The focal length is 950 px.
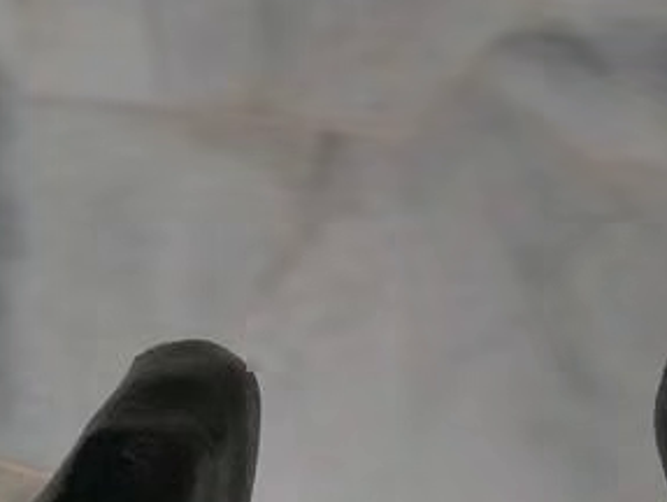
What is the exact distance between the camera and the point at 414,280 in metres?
0.713

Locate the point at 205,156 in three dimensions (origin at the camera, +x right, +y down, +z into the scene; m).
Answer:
(-0.106, -0.076, 0.808)

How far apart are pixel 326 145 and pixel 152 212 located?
156 mm

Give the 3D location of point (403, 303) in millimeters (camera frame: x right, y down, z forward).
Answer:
(52, 41, 707)

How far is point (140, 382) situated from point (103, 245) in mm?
748

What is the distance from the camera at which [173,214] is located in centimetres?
80.2

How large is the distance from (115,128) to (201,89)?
0.082m

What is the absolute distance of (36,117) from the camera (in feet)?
2.822

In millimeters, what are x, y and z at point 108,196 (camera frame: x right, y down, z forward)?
(-190, -44, 823)

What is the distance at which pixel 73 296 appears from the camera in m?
0.809

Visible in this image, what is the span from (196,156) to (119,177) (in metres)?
0.070

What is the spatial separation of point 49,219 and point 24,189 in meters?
0.039

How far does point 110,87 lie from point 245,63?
0.121m

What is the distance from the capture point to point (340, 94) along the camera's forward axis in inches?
31.43

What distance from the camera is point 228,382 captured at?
9.0cm

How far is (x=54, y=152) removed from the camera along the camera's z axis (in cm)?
84.7

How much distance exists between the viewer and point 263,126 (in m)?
0.804

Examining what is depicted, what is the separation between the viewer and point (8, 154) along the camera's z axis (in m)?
0.860
